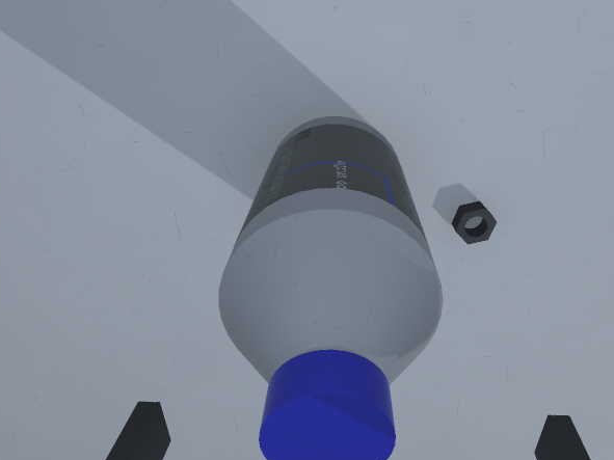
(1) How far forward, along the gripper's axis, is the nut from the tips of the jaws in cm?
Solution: 13.0 centimetres
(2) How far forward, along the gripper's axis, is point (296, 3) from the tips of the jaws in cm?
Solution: 13.1 centimetres
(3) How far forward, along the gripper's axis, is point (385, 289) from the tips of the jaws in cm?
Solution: 1.0 centimetres
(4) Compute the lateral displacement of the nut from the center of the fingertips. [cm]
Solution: Right 6.4 centimetres
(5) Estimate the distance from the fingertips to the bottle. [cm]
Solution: 4.4 centimetres
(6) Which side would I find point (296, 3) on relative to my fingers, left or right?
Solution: Left
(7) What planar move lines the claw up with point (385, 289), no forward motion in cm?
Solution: Right 0.9 centimetres and up 4.2 centimetres
